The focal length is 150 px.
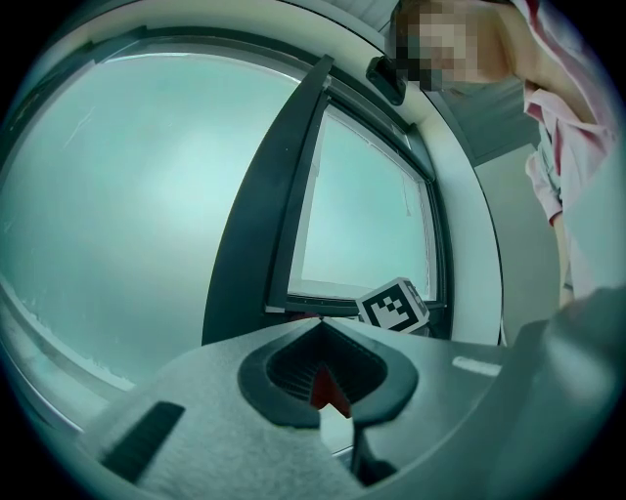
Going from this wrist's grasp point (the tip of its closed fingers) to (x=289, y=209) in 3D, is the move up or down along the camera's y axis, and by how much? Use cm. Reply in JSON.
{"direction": "up", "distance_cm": 12.7}

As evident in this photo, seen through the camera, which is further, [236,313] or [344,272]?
[344,272]

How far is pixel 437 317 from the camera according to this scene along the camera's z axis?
1.801 feet

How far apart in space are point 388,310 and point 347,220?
13.43 inches

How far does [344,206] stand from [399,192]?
0.41m

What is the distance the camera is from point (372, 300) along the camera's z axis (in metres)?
0.17

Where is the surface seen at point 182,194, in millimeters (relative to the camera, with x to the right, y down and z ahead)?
(-279, -111, 239)

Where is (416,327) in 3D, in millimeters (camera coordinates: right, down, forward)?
(114, 92, 137)

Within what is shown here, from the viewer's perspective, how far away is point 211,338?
15.7 cm

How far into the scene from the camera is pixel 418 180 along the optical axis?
0.79m

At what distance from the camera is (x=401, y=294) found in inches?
6.34

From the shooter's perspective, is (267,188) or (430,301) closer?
(267,188)

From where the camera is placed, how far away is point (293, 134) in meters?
0.28

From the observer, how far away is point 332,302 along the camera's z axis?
1.025 feet

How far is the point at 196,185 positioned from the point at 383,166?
0.77 m

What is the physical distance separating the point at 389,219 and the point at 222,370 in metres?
0.66

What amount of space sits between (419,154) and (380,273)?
1.08 m

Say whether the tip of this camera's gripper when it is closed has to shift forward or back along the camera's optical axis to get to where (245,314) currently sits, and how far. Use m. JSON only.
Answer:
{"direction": "forward", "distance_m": 0.075}

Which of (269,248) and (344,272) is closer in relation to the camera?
(269,248)

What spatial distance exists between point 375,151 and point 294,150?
575 millimetres

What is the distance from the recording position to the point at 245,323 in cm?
18.3

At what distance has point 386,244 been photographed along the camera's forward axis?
1.749 ft

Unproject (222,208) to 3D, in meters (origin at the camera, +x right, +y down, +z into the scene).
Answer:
(-0.198, -0.083, 0.280)

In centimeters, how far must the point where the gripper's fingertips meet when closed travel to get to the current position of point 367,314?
8.7

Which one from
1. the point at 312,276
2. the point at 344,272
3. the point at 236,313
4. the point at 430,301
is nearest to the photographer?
the point at 236,313

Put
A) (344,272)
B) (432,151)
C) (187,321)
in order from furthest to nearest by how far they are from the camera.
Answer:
(432,151)
(344,272)
(187,321)

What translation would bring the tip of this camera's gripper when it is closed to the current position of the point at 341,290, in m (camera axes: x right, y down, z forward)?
(0.065, 0.068, 0.293)
